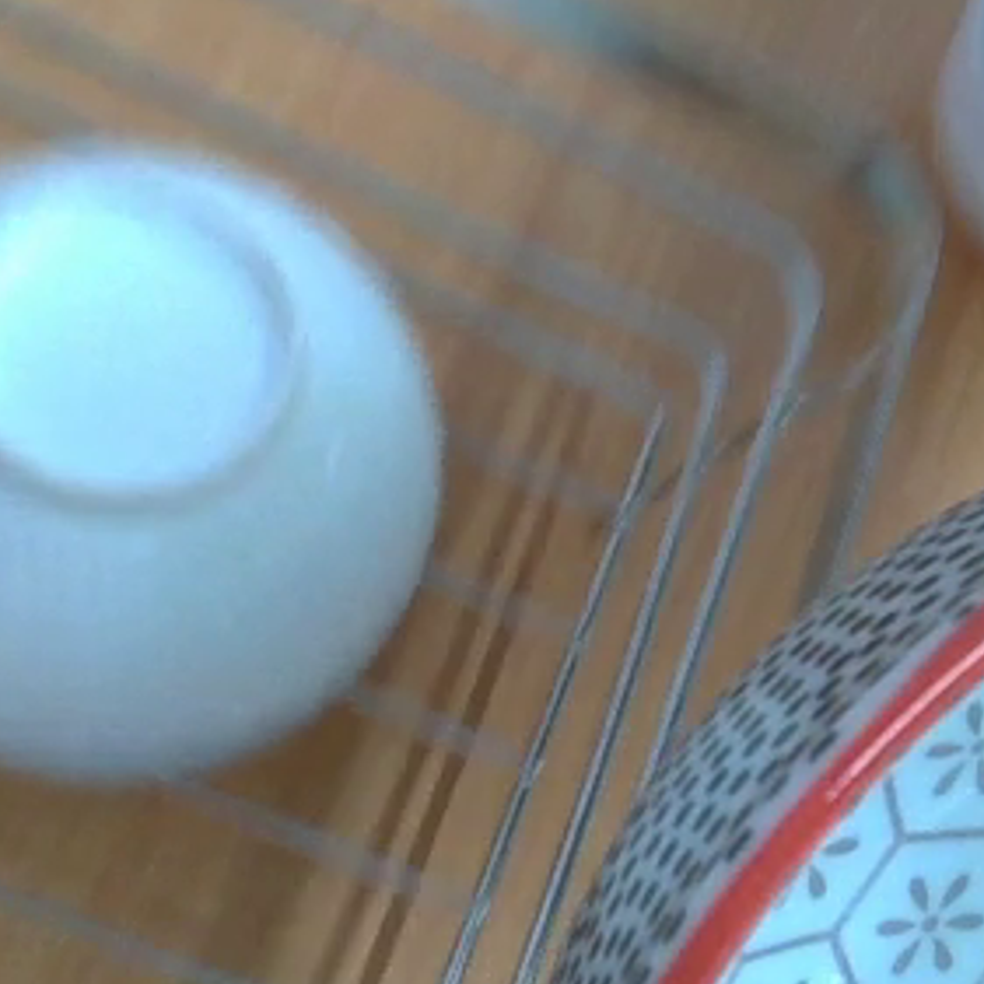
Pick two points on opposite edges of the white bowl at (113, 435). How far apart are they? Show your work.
True span ≈ 10.6 cm
Edges: (112, 145), (112, 779)
Apparent span = 779 - 145 = 634 px
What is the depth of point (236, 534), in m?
0.215
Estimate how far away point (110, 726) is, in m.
0.221
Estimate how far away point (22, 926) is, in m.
0.265
